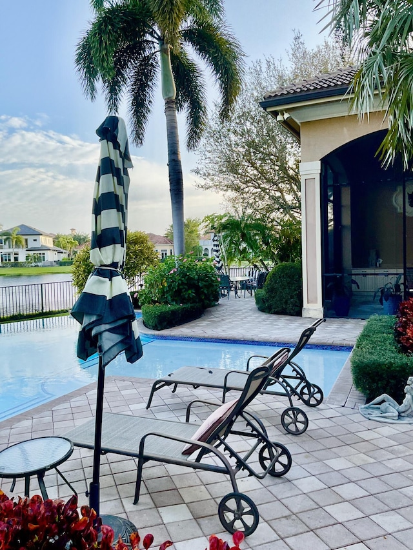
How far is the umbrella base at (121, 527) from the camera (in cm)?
254.3
